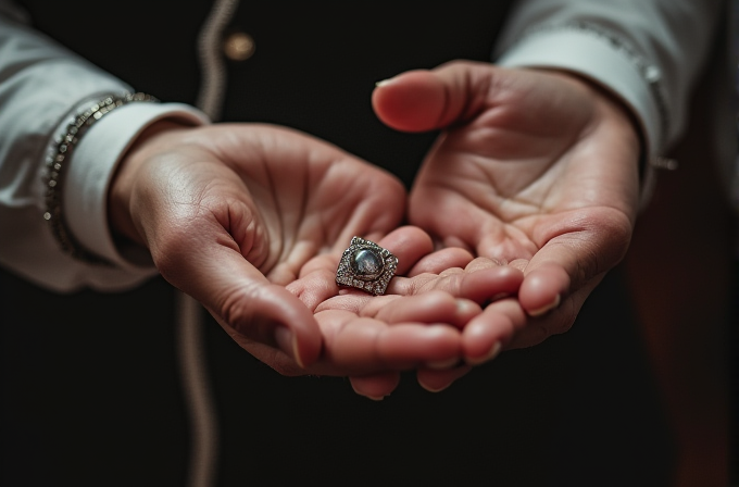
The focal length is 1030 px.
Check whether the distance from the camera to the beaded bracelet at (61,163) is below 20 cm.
no
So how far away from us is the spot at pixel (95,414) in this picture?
53.6 cm
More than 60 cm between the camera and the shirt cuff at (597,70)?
no
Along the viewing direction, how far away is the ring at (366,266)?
36.9 cm
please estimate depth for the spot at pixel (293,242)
40.2 cm
